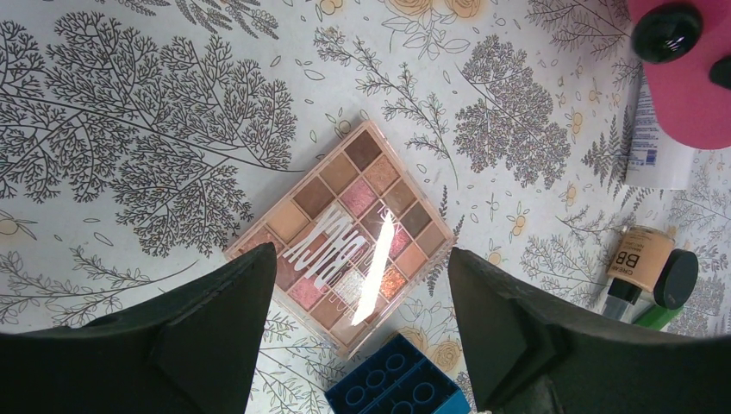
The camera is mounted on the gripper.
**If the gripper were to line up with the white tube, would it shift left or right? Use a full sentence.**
Aligning the TCP with the white tube requires a shift to the right.

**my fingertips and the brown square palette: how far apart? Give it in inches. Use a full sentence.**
The separation between the fingertips and the brown square palette measures 2.8 in.

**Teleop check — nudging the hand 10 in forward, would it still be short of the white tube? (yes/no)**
no

